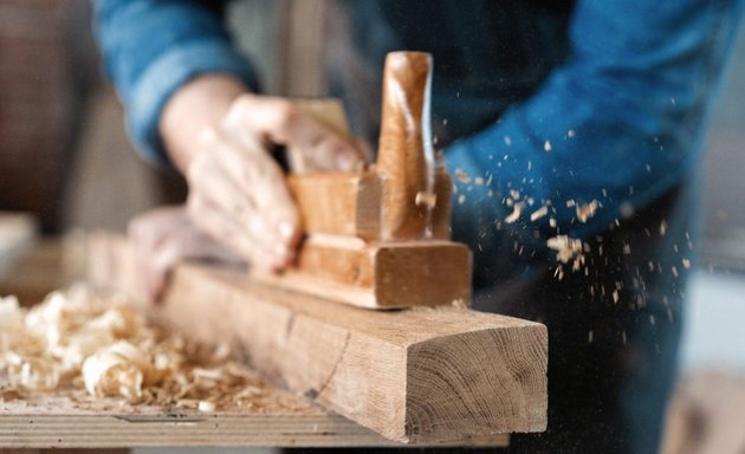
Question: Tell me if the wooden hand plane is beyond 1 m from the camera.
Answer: no

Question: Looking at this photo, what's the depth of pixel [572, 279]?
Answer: 0.748 m

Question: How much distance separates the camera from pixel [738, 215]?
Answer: 0.674 m

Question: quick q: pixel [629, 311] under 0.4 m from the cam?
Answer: no

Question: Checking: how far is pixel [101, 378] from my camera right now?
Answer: 0.817 m

